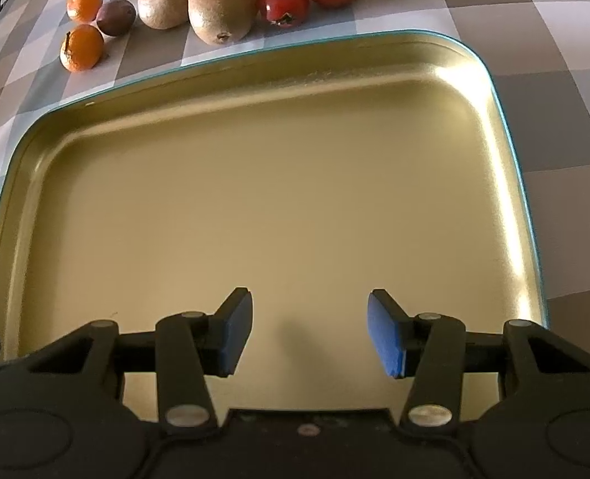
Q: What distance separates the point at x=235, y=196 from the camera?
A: 21.8cm
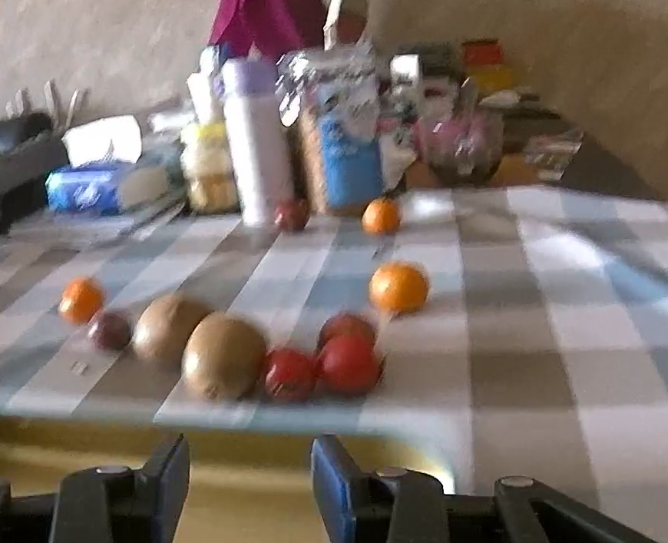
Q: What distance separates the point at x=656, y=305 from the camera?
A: 39.5cm
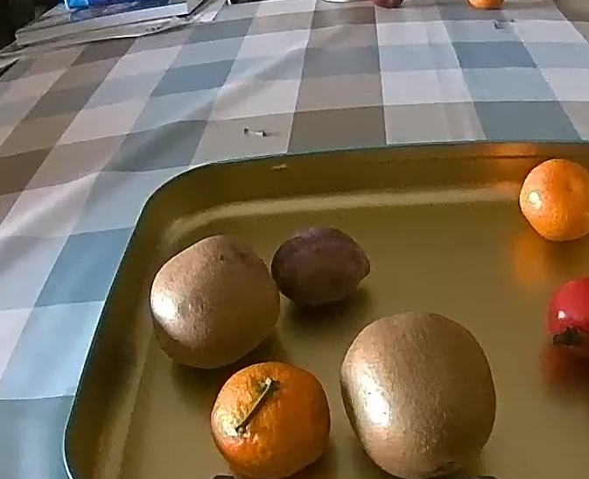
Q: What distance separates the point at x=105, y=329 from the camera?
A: 26.0cm
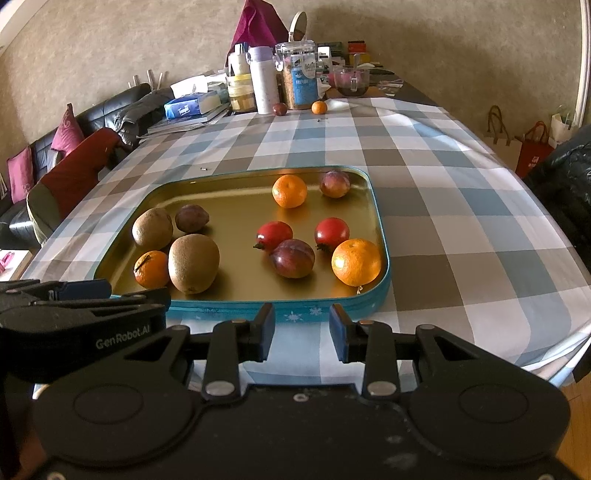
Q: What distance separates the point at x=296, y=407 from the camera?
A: 5.1cm
